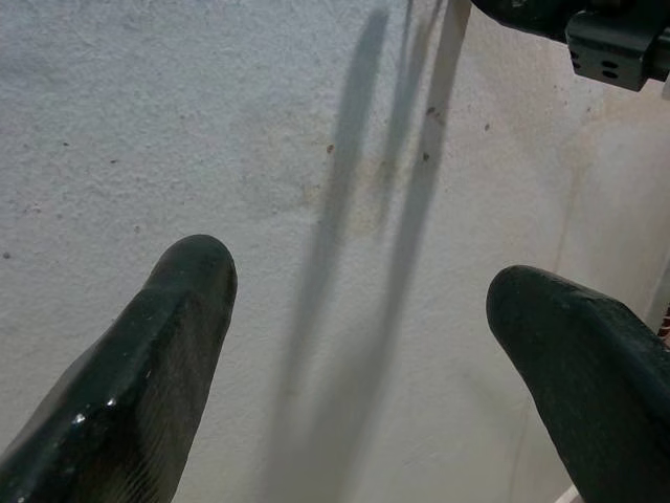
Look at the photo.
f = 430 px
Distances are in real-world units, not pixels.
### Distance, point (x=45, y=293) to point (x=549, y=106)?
29.1 centimetres

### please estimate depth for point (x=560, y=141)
29.7 centimetres

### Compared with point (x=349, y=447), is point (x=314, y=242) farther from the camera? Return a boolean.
false

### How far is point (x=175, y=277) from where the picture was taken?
7.8 centimetres

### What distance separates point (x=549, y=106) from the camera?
27.3 centimetres

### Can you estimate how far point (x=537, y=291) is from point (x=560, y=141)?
25.7 centimetres

